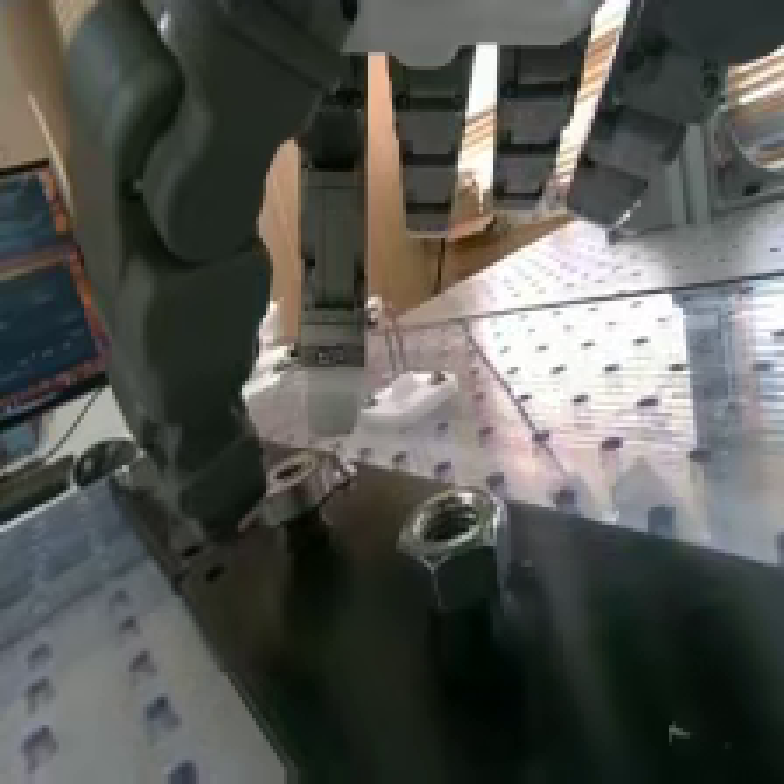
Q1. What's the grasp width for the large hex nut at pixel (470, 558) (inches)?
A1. 0.7in

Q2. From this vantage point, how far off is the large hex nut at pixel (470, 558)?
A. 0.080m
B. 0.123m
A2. A.

